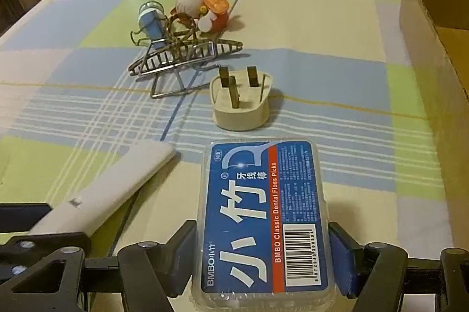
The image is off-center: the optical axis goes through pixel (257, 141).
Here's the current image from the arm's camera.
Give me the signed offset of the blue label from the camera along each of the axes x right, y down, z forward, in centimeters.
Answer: [0.1, 3.0, 12.6]
